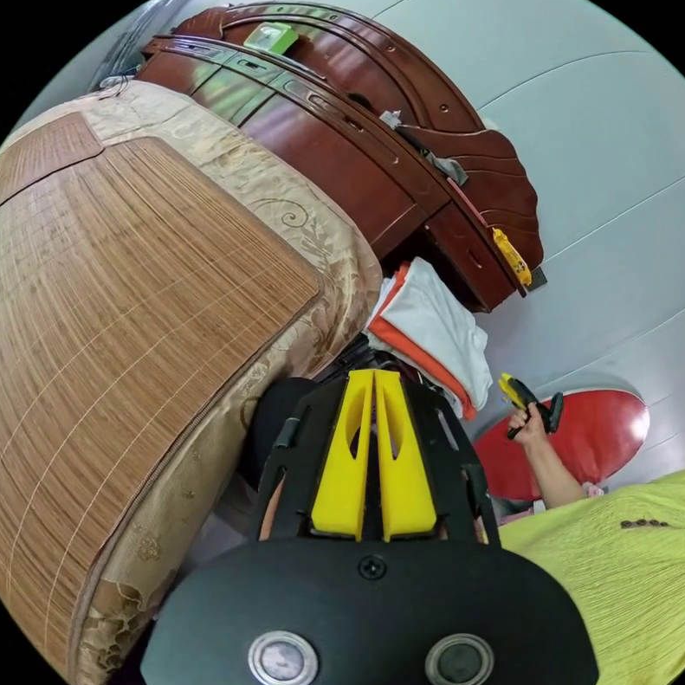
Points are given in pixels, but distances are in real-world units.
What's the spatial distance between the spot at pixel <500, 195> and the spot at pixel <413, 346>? around 30.3 inches
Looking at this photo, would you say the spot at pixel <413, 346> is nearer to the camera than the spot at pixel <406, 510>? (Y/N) N
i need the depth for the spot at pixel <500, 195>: around 31.2 inches
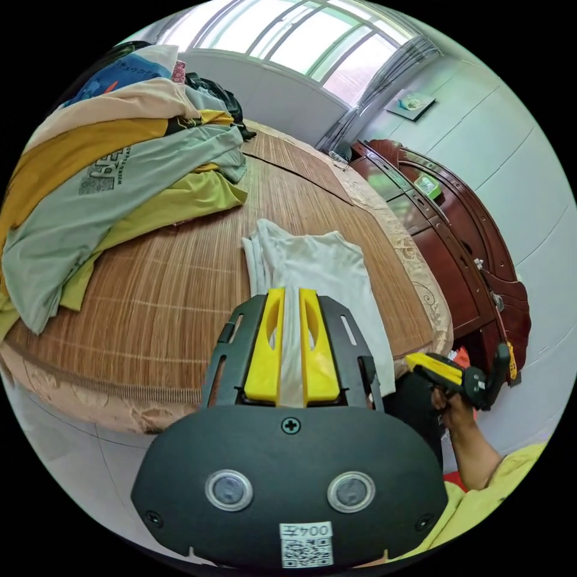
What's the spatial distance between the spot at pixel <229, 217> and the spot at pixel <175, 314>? around 12.3 inches
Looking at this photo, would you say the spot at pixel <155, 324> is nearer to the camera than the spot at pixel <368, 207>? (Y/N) Y
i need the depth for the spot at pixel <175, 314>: around 10.2 inches
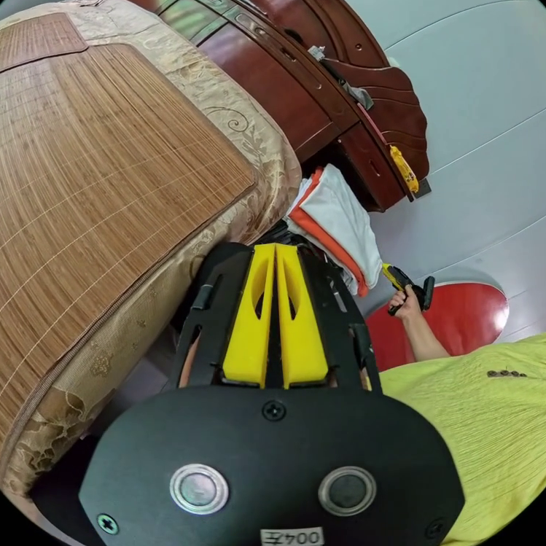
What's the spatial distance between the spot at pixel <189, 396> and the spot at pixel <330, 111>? around 42.8 inches
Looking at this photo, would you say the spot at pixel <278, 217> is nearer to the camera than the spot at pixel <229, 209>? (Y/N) N
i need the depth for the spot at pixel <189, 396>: around 2.1 inches
